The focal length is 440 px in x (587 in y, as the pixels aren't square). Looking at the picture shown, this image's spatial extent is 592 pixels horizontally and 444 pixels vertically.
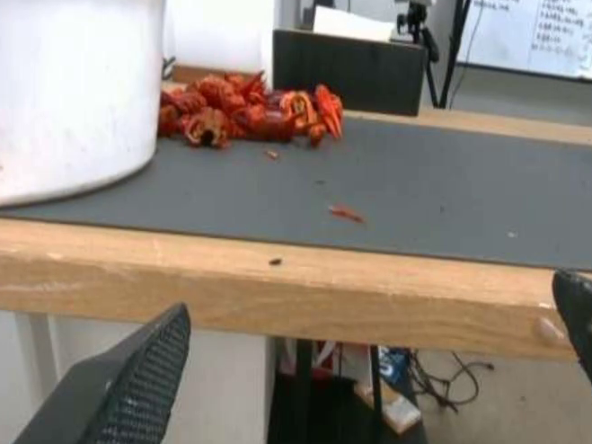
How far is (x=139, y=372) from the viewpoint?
9.1 cm

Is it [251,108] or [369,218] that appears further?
[251,108]

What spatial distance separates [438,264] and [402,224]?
0.05 meters

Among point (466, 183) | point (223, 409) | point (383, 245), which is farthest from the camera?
point (223, 409)

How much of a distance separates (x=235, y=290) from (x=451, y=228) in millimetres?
135

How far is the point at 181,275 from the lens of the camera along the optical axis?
19.5 centimetres

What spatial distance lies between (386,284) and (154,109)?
0.19 metres

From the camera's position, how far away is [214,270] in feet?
0.64

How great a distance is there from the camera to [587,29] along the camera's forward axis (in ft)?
8.08

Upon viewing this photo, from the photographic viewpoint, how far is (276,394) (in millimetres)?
1262

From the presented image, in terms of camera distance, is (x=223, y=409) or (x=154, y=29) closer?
(x=154, y=29)

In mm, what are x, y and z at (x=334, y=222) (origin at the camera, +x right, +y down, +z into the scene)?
(23, 1, 252)

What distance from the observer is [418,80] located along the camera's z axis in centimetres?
67.0

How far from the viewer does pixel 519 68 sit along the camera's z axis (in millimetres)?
2556

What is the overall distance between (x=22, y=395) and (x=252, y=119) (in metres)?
0.95

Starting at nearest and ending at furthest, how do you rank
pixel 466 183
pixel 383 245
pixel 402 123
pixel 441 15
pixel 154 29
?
1. pixel 383 245
2. pixel 154 29
3. pixel 466 183
4. pixel 402 123
5. pixel 441 15

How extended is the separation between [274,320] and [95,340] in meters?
0.90

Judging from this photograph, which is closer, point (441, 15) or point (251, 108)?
point (251, 108)

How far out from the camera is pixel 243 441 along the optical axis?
3.417ft

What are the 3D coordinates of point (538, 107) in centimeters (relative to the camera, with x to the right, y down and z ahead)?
(161.4, -57.3, 283.1)

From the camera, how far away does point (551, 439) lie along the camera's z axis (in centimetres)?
127.8

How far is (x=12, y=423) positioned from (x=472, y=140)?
1130 mm

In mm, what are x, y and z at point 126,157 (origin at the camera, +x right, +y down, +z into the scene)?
(-101, -28, 274)
